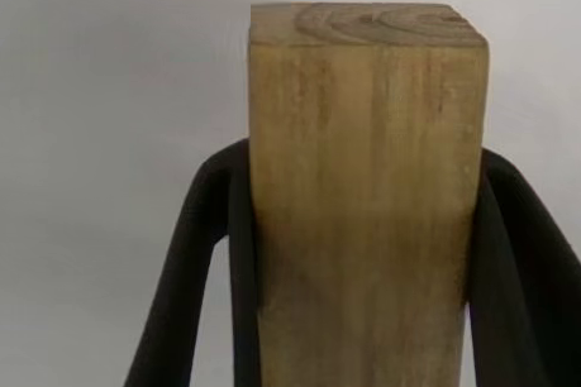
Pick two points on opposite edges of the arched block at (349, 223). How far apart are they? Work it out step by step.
True span ≈ 2.8 cm
Endpoints: (257, 223), (471, 223)
Span in pixels = 471 − 257 = 214 px
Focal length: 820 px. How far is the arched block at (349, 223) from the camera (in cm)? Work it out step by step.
Depth = focal length × true span ÷ span in pixels = 820 × 2.8 ÷ 214 = 10.7 cm
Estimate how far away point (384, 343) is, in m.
0.115
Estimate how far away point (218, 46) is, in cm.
18.1
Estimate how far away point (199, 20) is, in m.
0.178
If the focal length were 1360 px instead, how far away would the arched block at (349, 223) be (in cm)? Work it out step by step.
Depth = focal length × true span ÷ span in pixels = 1360 × 2.8 ÷ 214 = 17.8 cm
